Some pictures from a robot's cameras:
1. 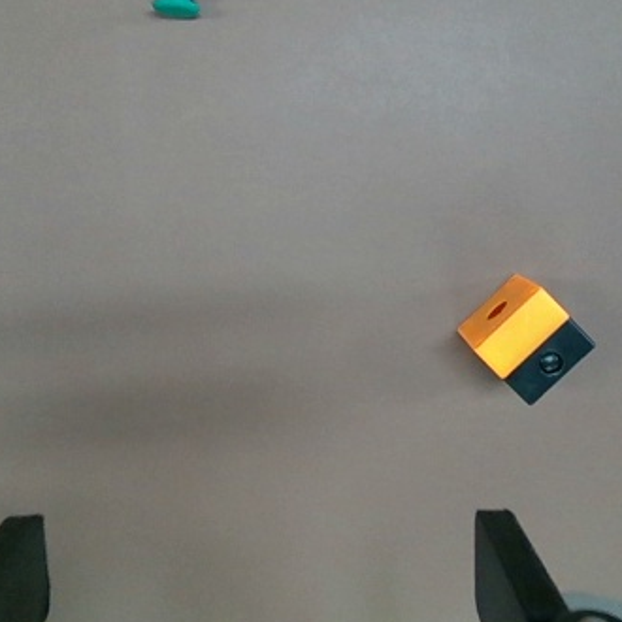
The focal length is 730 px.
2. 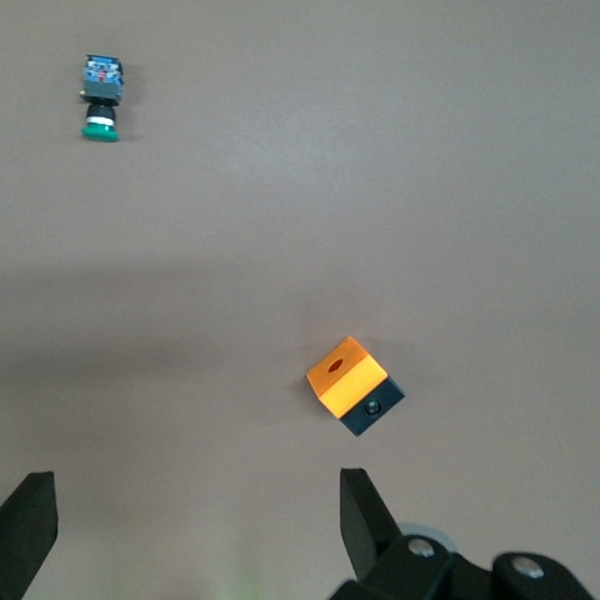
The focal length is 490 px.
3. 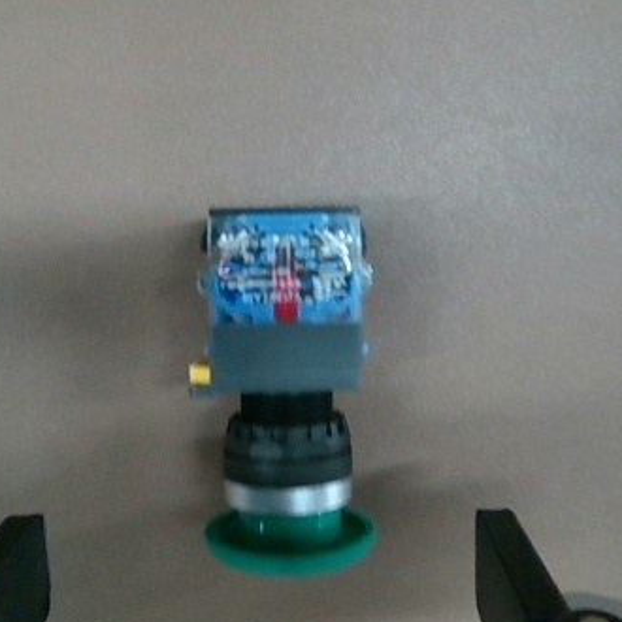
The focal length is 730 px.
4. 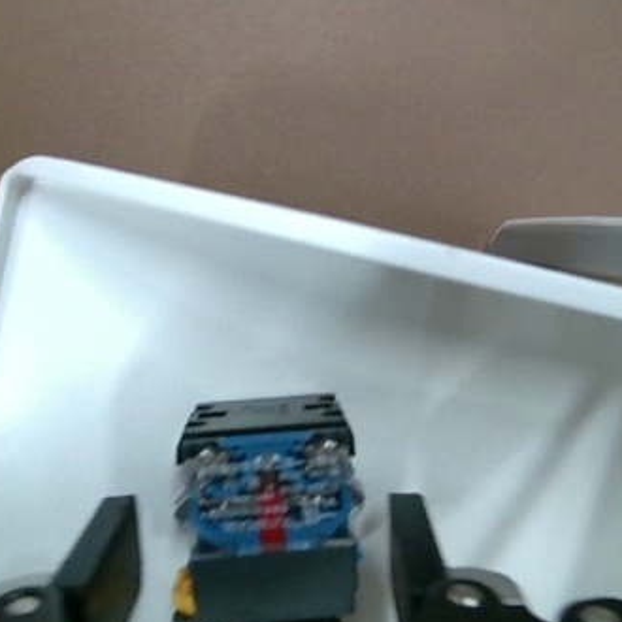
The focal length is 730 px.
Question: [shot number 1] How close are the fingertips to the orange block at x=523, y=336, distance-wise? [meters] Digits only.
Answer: 0.434

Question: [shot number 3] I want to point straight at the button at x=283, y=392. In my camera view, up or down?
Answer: up

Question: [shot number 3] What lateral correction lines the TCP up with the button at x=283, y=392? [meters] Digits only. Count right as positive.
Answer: 0.005

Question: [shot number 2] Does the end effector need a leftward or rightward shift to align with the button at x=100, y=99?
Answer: left

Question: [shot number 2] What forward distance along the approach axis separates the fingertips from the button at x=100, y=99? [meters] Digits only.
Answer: 0.359

